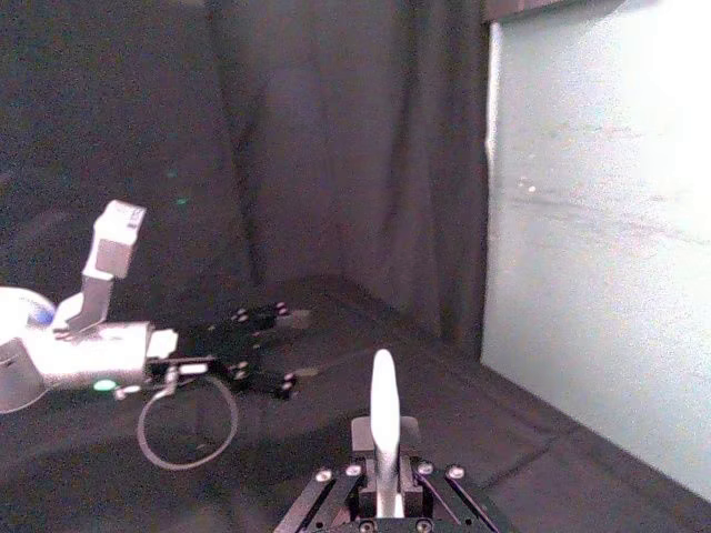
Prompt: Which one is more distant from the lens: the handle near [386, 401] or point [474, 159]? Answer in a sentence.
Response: Point [474, 159] is further.

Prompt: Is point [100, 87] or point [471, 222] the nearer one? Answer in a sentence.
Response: The nearer one is point [100, 87].

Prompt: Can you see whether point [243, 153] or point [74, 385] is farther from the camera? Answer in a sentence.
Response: Point [243, 153] is further away.

